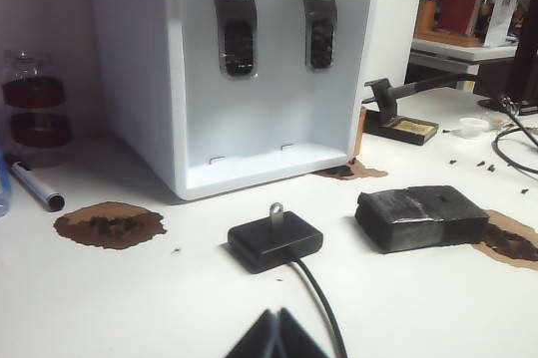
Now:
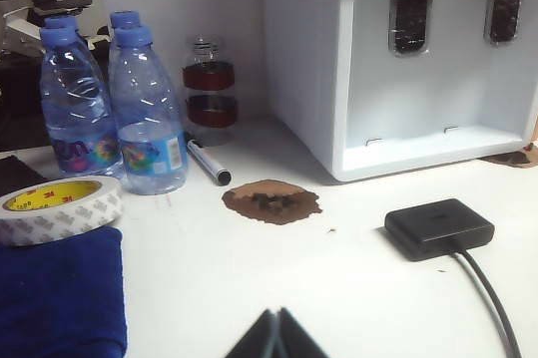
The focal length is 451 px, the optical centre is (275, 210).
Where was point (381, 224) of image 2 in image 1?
[225, 240]
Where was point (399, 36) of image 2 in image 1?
[229, 60]
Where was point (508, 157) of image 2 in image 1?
[336, 170]
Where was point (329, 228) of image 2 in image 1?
[174, 249]
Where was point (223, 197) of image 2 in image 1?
[55, 224]
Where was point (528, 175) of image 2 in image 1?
[352, 185]
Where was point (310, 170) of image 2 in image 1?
[154, 189]
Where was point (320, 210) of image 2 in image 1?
[165, 231]
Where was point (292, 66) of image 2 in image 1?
[128, 84]
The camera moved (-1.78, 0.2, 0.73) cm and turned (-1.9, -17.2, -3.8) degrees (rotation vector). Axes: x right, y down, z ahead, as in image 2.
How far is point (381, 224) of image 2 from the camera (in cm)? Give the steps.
Same point in image 1: (225, 240)
Lens distortion: small
Corrected for the turn = (225, 240) rotated by (1.9, 17.2, 3.8) degrees = (360, 226)
Disparity in x = 360 - 381 = -21 px
Pixels from centre = 360 - 275 = 85 px
Depth = (focal length × move right - pixels from centre × move ahead) / disparity = (451 × (-1.78) - 85 × 0.73) / (-21) = (-802.78 - 62.05) / (-21) = -864.83 / (-21) = 41.2 cm
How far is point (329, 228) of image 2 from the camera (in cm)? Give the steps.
Same point in image 1: (174, 249)
Lens distortion: small
Corrected for the turn = (174, 249) rotated by (1.9, 17.2, 3.8) degrees = (309, 231)
Disparity in x = 309 - 329 = -20 px
Pixels from centre = 309 - 275 = 34 px
Depth = (focal length × move right - pixels from centre × move ahead) / disparity = (451 × (-1.78) - 34 × 0.73) / (-20) = (-802.78 - 24.82) / (-20) = -827.6 / (-20) = 41.4 cm
